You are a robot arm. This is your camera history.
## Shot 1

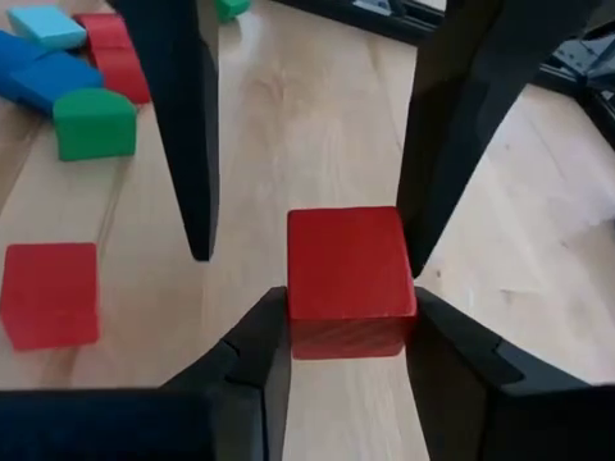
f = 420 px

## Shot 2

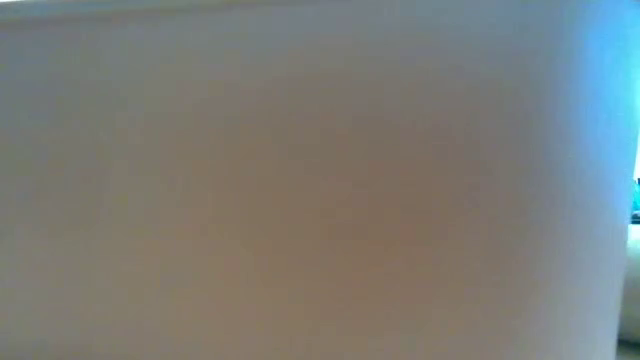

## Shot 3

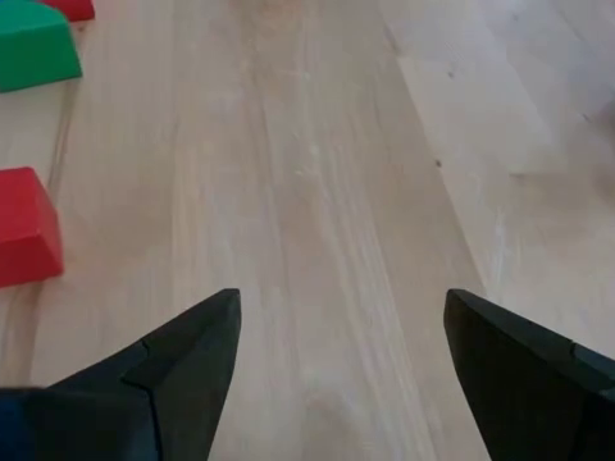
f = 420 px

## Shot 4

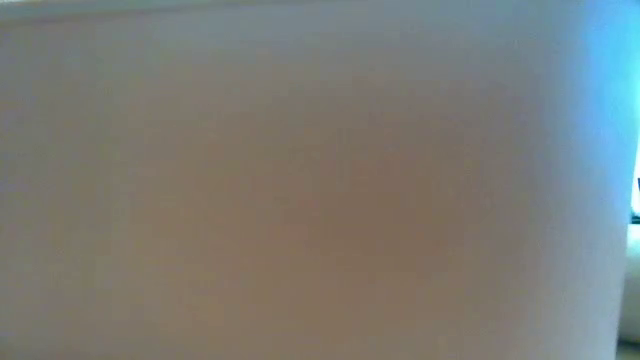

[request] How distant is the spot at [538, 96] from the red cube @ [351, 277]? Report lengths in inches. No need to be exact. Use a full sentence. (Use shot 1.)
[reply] A straight line from the red cube @ [351, 277] to the spot at [538, 96] would be 20 inches long.
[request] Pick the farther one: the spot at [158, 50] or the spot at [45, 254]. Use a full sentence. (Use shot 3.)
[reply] Depth comparison of the spot at [158, 50] and the spot at [45, 254]: the farther is the spot at [158, 50].
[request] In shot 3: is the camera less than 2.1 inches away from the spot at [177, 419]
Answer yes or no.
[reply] no
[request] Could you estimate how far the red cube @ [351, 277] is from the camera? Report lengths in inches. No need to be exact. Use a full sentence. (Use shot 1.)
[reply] Seen from the camera, the red cube @ [351, 277] lies at a depth of 4 inches.
